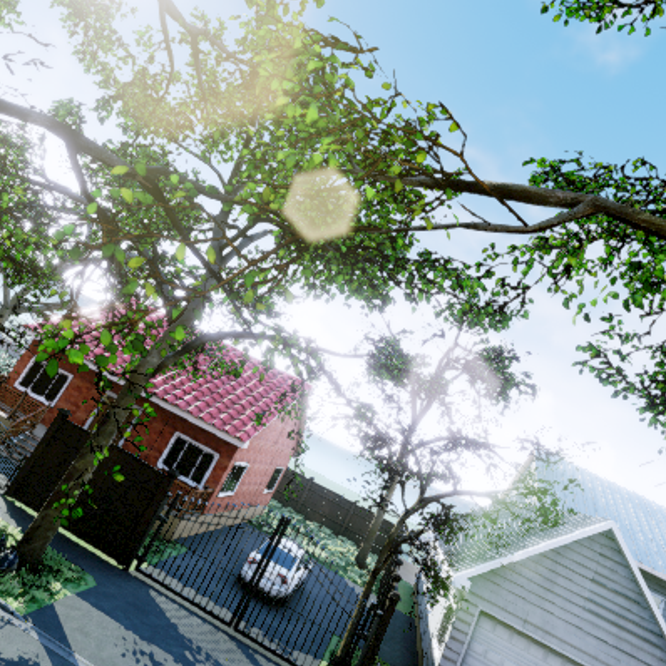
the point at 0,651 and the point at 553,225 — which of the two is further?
the point at 0,651

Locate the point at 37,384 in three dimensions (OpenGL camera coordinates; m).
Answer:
(-11.75, -1.88, -22.97)

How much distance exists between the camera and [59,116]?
11034 mm

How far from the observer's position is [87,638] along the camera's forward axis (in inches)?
450

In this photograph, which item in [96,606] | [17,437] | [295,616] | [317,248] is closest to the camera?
[317,248]

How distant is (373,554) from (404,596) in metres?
7.54

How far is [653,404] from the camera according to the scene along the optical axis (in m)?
8.83

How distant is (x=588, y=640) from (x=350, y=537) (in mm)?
22816

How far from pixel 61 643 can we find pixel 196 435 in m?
10.7

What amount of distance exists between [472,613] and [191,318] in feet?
36.6

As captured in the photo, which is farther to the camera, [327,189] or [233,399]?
[233,399]

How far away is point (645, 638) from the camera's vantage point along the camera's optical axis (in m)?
14.6

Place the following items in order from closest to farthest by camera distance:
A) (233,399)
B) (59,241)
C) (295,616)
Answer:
(59,241) < (295,616) < (233,399)

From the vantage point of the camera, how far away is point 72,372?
22.9 meters

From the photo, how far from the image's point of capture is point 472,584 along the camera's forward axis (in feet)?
50.9

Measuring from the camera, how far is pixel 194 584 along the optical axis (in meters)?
16.3

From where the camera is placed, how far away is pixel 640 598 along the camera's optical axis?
14.9 m

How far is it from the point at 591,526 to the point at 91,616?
1292 cm

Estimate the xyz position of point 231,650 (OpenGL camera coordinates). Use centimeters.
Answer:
(-228, -736, -1363)

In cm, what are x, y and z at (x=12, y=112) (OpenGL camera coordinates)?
(-375, 263, -644)

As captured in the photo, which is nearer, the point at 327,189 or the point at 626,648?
the point at 327,189

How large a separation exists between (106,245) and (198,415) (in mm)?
17624

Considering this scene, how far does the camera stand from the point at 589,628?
14863mm
